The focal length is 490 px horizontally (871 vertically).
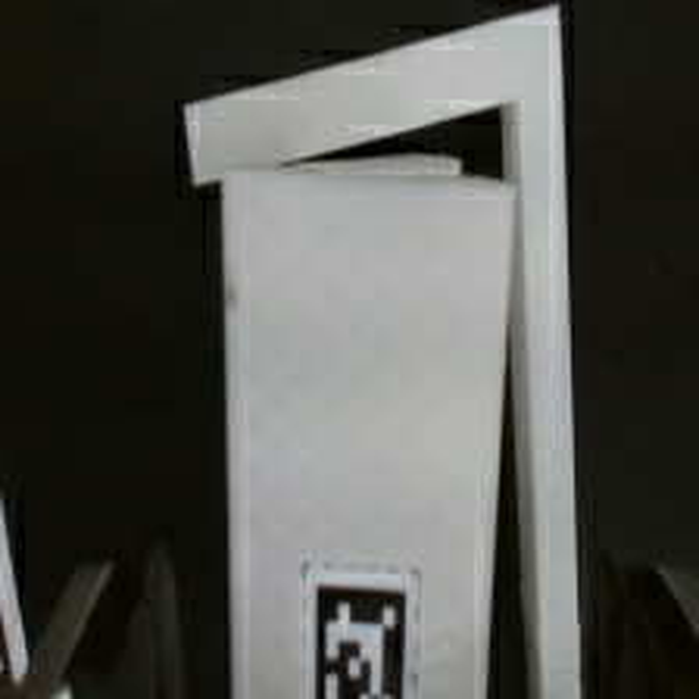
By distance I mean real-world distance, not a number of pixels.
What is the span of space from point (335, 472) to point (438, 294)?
1.14 inches

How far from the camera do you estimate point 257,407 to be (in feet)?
0.326

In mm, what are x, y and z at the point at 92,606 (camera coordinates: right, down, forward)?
(-38, 21, 72)

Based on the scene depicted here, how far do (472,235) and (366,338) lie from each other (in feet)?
0.076

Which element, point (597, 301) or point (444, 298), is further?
point (597, 301)

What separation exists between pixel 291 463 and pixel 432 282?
0.115 feet

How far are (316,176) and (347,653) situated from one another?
57 mm

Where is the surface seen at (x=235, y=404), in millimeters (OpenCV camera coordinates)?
(-24, 7, 99)

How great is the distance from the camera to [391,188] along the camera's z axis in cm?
9.4

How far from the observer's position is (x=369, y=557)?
10.3cm

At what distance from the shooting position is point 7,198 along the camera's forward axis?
0.790 feet

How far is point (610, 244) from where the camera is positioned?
22.9 centimetres

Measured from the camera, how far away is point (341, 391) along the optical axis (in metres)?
0.099

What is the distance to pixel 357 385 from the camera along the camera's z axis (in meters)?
0.098

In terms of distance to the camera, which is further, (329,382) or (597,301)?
(597,301)

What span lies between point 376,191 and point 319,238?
12 millimetres

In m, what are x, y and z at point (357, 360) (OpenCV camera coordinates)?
(0.001, 0.002, 0.098)

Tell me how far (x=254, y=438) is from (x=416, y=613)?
4.0 centimetres

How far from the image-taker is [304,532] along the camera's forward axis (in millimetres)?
103

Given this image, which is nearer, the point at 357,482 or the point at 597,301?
the point at 357,482

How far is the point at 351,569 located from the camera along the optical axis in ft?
0.339
